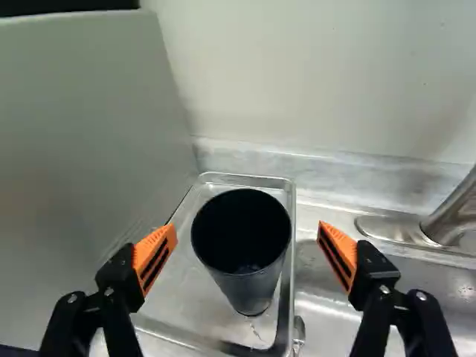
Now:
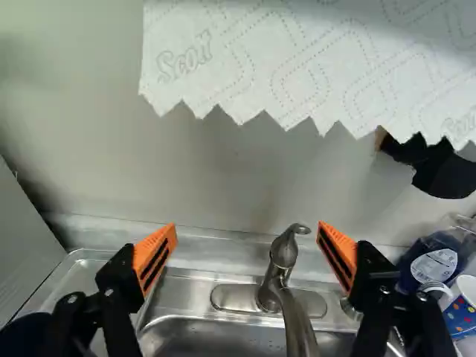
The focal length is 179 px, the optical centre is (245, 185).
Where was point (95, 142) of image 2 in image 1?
[250, 31]
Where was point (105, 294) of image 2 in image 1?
on the gripper
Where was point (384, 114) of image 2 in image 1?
out of view
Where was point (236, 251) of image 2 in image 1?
[383, 180]
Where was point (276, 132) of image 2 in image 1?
out of view
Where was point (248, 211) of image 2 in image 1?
[420, 123]
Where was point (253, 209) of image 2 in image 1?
[428, 119]
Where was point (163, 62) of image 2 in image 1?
out of view
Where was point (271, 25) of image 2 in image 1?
out of view
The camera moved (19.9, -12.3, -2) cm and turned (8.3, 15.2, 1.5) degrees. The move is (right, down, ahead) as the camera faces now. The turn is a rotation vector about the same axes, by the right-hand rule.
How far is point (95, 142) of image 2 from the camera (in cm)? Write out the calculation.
Same point in image 1: (250, 31)
Lens distortion: small
With the camera's turn undone = (250, 31) rotated by (-8.3, -15.2, -1.5) degrees = (200, 68)
Disparity in x = 200 − 95 = 105 px
Pixels from centre = 200 − 245 = -45 px
Depth = (focal length × move right − pixels from centre × move ahead) ÷ disparity = (179 × 19.9 − (-45) × (-2)) ÷ 105 = (3562.1 − 90) ÷ 105 = 3472.1 ÷ 105 = 33.1 cm
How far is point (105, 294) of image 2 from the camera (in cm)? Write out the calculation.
Same point in image 1: it moves with the camera, so can't triangulate
Depth by eye ≈ 10.1 cm
